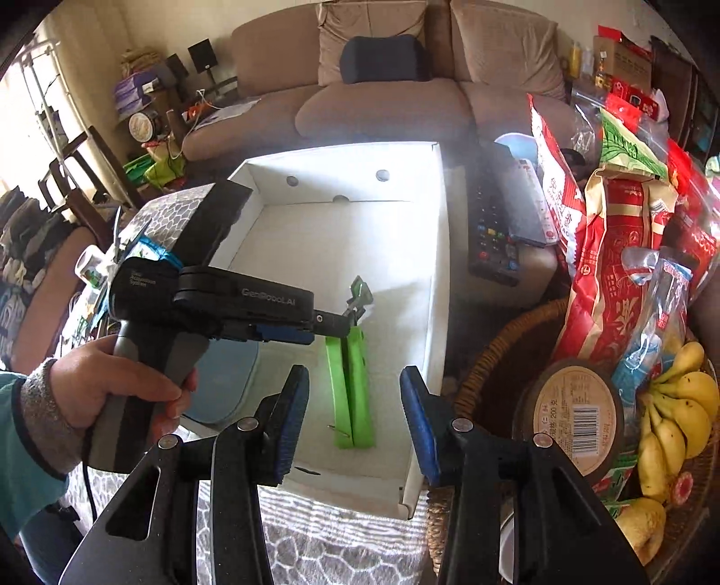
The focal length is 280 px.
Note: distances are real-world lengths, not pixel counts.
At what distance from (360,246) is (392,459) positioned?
0.268 meters

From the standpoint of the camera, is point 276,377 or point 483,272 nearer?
point 483,272

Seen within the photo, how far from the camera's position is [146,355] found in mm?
125

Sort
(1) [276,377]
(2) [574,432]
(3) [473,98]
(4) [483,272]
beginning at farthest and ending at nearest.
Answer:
1. (3) [473,98]
2. (1) [276,377]
3. (4) [483,272]
4. (2) [574,432]

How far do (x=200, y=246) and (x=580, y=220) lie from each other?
273 millimetres

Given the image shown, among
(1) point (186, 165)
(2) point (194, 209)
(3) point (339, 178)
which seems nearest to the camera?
(3) point (339, 178)

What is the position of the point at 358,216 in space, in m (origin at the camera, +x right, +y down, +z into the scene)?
(0.008, -0.125, 0.408)

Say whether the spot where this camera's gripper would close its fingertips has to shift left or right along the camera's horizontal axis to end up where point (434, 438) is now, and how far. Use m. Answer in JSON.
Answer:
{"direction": "right", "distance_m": 0.024}

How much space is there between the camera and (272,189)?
43.6 cm

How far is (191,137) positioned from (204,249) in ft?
4.109

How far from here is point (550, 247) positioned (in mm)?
222

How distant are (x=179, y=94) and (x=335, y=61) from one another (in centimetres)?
121.9

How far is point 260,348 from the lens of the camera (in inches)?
12.21

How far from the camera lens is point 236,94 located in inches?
46.95

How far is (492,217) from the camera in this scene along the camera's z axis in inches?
8.94

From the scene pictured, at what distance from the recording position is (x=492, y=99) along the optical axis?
0.748m

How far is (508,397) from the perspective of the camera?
194 mm

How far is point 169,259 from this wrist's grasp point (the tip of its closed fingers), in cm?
12.3

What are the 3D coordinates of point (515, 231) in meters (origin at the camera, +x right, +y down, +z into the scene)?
(0.139, -0.059, 0.205)

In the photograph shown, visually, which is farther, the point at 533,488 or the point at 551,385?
the point at 551,385

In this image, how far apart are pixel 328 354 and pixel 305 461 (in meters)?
0.111

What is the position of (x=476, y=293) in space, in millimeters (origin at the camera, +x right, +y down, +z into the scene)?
(130, -6, 275)

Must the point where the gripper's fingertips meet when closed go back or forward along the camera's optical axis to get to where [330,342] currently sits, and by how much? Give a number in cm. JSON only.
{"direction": "forward", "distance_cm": 13.2}

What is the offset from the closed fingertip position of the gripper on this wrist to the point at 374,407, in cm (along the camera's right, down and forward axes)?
(1.9, 6.9, 12.6)

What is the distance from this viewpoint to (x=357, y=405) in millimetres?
241

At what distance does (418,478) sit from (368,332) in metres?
0.182

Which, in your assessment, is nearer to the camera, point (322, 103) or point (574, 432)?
point (574, 432)
